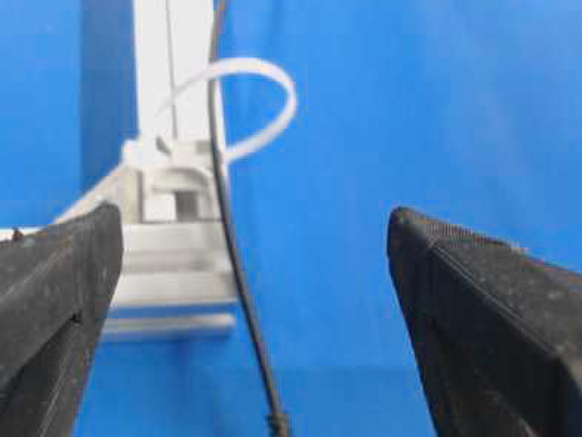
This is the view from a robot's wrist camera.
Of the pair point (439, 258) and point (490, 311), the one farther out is point (439, 258).
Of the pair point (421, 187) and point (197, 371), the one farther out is point (421, 187).
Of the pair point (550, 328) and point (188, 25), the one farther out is point (188, 25).
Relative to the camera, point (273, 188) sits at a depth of 13.9 inches.
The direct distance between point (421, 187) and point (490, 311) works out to 10.3 inches.
